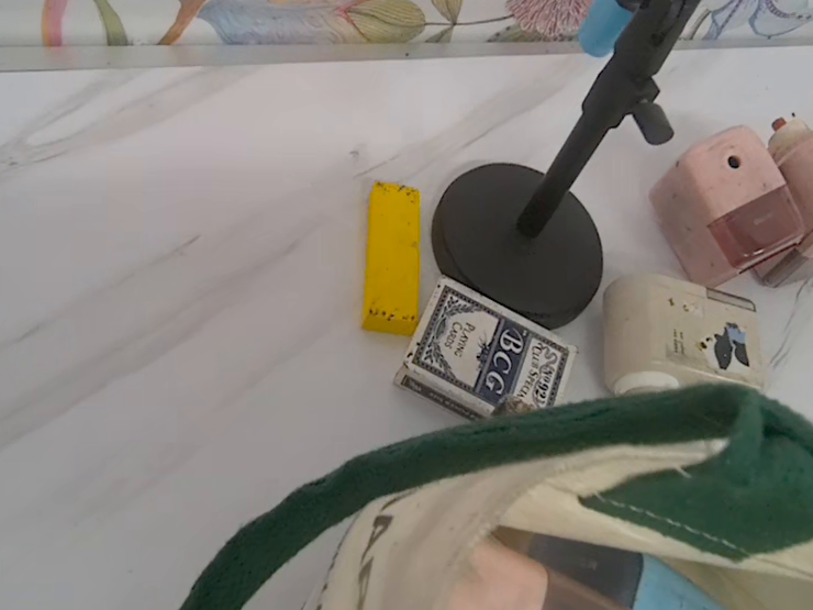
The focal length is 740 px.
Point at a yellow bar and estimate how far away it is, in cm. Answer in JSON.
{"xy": [391, 257], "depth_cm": 42.3}
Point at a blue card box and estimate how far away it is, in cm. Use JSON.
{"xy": [487, 364], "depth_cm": 40.1}
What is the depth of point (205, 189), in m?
0.429
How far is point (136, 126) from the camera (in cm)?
43.7
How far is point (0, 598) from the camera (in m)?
0.308
